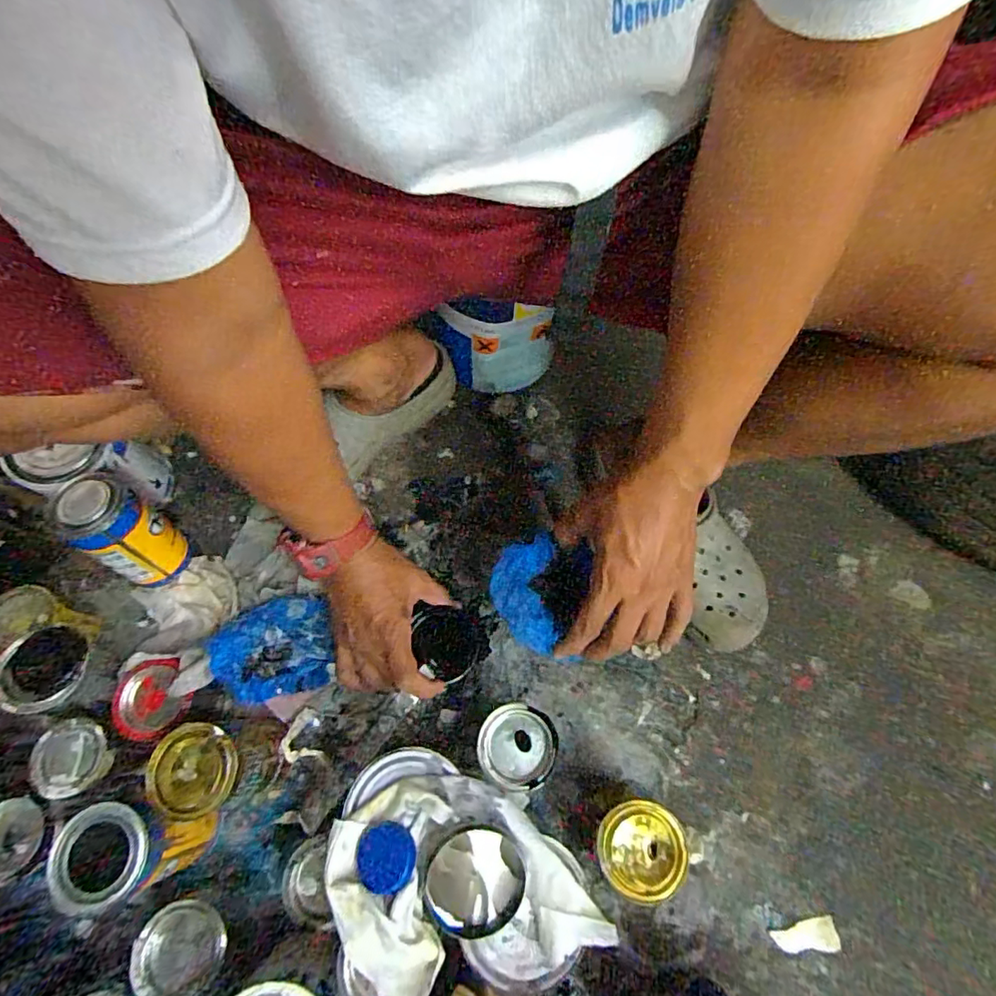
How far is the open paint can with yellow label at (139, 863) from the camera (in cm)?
47.5
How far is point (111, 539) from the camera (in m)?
0.529
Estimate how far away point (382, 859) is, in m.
0.412
